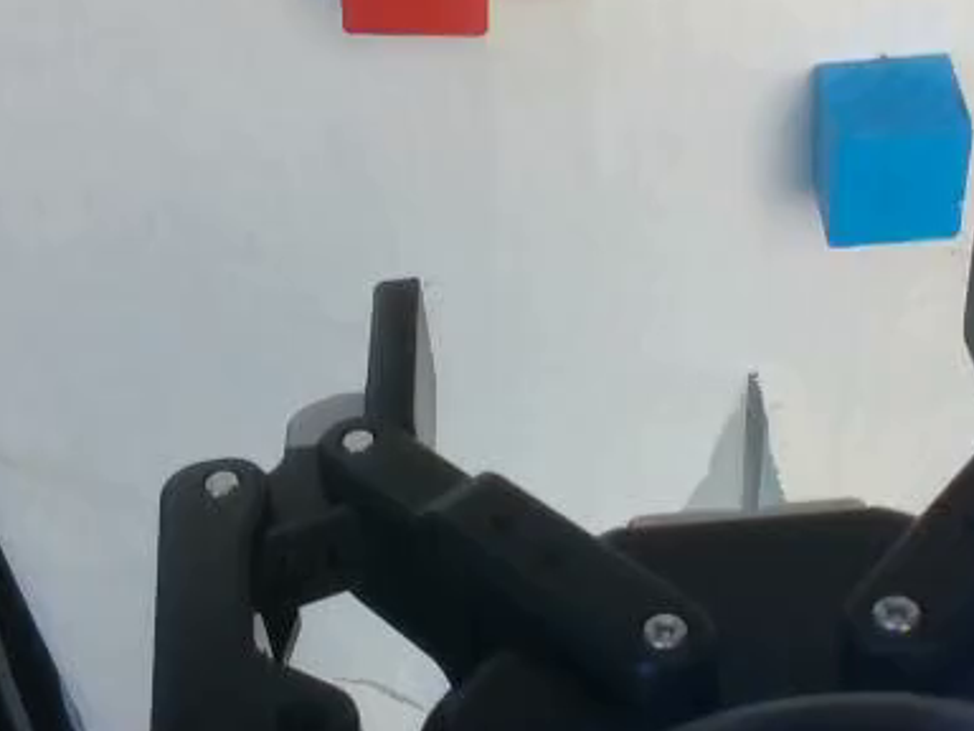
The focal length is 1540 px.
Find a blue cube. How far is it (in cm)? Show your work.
Pixel: (889, 148)
Edge pixels: (886, 56), (896, 241)
Apparent span = √((896 - 886)² + (241 - 56)²) = 185 px
Physical span ≈ 6.9 cm
Depth = focal length · physical span / apparent span = 1540 · 6.9 / 185 = 57.4 cm
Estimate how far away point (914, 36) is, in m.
0.574
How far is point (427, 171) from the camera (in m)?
0.622
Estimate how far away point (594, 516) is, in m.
0.766
